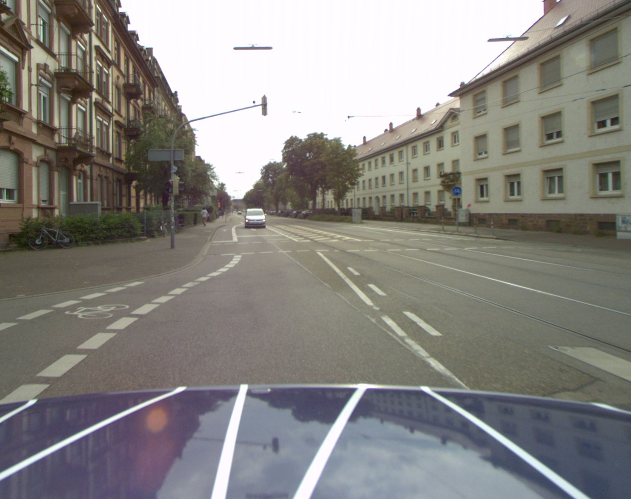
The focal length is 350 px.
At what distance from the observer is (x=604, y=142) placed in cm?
1916

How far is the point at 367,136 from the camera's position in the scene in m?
73.5

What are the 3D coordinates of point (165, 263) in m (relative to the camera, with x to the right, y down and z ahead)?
(-4.99, 0.50, 10.94)

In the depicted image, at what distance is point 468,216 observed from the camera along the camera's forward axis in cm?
2848

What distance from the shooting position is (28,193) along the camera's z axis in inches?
480

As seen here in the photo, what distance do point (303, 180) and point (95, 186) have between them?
47126 mm

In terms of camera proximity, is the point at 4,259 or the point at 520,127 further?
the point at 520,127

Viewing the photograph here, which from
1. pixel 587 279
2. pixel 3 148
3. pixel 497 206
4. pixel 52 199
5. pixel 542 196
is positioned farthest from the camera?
pixel 497 206

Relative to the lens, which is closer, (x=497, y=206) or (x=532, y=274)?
(x=532, y=274)

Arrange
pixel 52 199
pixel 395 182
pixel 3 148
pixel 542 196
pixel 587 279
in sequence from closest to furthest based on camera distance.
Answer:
1. pixel 587 279
2. pixel 3 148
3. pixel 52 199
4. pixel 542 196
5. pixel 395 182

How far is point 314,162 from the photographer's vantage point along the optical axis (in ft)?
160

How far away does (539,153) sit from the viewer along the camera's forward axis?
22559mm

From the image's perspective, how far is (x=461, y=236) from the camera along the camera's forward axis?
22.8 m

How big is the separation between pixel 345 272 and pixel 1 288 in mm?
8118

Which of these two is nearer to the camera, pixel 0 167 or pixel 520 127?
pixel 0 167

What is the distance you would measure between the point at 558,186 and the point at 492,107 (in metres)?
7.15

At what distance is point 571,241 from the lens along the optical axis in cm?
1890

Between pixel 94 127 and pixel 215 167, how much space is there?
937 centimetres

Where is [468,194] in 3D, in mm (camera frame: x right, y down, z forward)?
(10798, -4189, 28596)

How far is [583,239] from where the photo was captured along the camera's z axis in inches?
763

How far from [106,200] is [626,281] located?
24540 millimetres

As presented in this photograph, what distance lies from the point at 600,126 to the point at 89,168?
88.8 ft

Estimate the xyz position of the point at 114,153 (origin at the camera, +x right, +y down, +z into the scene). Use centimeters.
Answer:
(-1463, -688, 2261)
